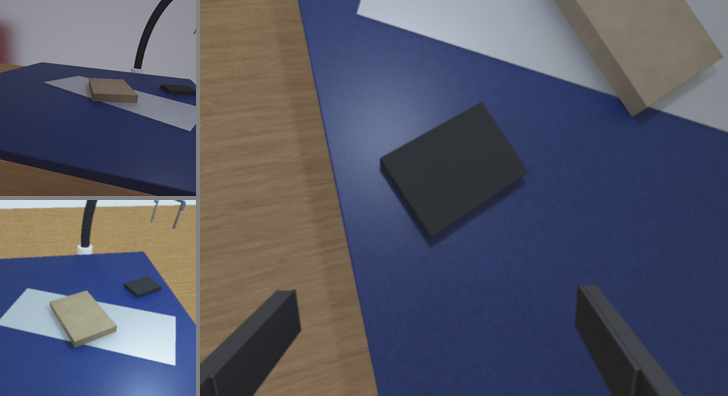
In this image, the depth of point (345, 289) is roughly 121.6 centimetres.
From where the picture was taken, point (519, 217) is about 43.6 centimetres away.
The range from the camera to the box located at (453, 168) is 40.3 centimetres.
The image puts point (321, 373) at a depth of 115.2 centimetres.
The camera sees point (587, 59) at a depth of 50.3 centimetres.
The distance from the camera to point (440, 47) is 45.4 centimetres.
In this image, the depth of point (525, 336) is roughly 40.9 centimetres.
